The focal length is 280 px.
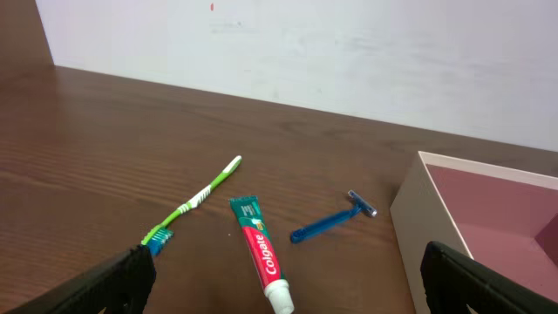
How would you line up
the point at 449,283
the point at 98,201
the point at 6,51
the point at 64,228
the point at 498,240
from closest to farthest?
the point at 449,283
the point at 64,228
the point at 98,201
the point at 498,240
the point at 6,51

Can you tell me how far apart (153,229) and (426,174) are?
27.9cm

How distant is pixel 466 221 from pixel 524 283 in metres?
0.085

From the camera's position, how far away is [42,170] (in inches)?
13.44

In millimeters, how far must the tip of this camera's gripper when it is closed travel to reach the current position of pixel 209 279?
188

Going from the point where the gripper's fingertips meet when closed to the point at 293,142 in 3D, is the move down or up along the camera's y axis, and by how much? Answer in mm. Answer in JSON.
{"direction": "up", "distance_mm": 59}

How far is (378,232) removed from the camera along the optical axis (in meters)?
0.334

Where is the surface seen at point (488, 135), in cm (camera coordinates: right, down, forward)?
(44.5, -4.8, 60.3)

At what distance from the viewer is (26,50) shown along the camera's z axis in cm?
56.0

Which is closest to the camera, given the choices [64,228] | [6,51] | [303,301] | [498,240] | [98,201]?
[303,301]

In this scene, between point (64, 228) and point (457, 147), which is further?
point (457, 147)

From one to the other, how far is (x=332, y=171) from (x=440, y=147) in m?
0.262

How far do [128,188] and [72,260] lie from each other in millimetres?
102

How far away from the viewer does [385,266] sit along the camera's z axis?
29.4 centimetres

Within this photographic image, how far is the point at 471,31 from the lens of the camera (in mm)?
496

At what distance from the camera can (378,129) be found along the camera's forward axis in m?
0.572

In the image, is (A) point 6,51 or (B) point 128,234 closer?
(B) point 128,234

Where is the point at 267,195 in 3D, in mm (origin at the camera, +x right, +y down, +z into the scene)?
(-18, 48, 361)

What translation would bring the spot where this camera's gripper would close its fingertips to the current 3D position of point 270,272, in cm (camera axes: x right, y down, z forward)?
(-0.9, 6.7, 15.3)

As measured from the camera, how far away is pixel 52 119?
436mm

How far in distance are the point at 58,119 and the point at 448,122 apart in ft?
2.366

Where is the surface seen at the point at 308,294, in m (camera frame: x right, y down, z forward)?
(0.024, 0.125, 0.257)

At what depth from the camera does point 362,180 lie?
418mm

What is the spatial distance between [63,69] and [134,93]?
20.2 cm

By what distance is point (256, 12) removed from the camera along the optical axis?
51.6 centimetres

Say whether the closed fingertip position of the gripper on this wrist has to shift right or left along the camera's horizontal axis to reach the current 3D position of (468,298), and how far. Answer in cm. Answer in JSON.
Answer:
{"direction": "right", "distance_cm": 4.9}

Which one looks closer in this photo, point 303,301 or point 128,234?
point 303,301
